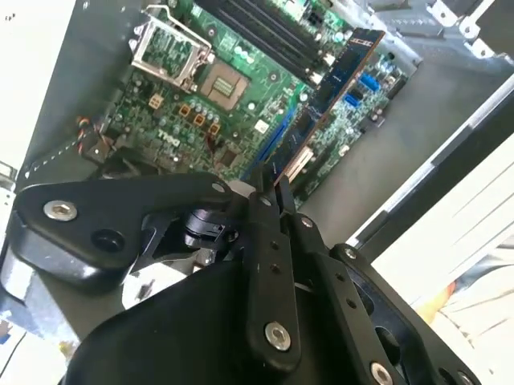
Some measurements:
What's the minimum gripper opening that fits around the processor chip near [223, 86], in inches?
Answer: Probably around 1.6 inches.
